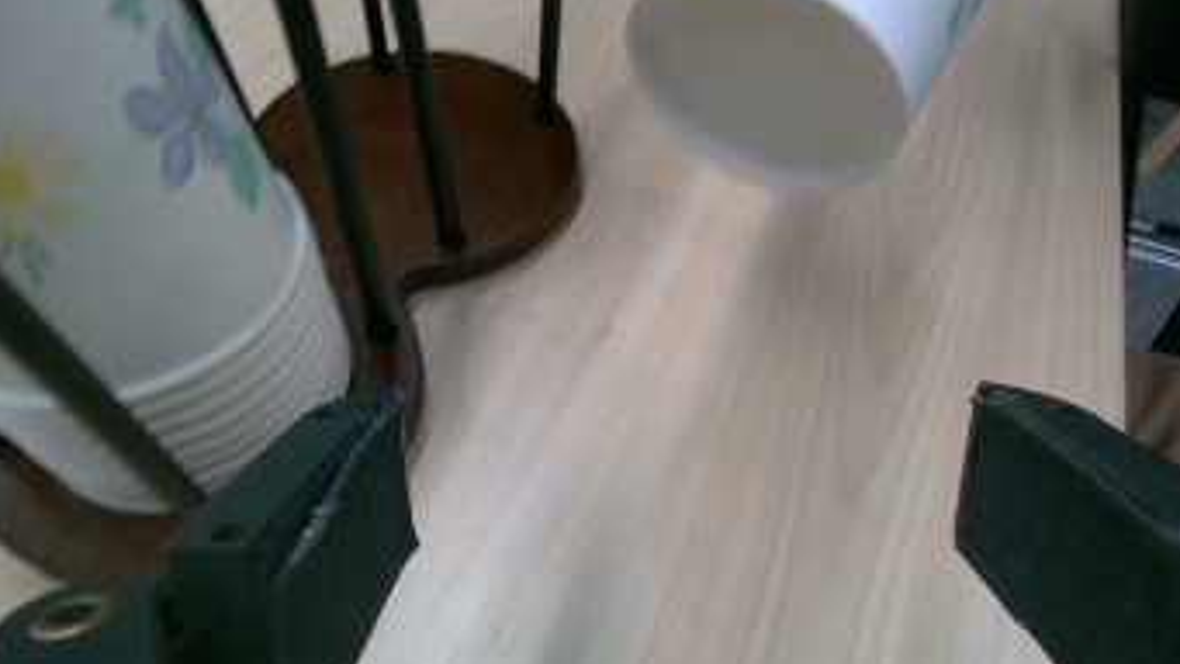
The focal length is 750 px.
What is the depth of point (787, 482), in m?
0.197
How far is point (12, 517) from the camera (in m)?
0.165
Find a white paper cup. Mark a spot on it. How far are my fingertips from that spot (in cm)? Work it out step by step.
Where the fingertips would meet: pixel (677, 430), depth: about 11.4 cm
White paper cup: pixel (787, 57), depth: about 12.5 cm
Ahead = object depth - fingertip depth = 12.5 - 11.4 = 1.1 cm
Right of the fingertips: about 2.0 cm
Down from the fingertips: about -6.2 cm
Total distance = sqrt(ahead^2 + right^2 + down^2) = sqrt(1.1^2 + 2.0^2 + (-6.2)^2) = 6.6 cm
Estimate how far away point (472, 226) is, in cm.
22.6
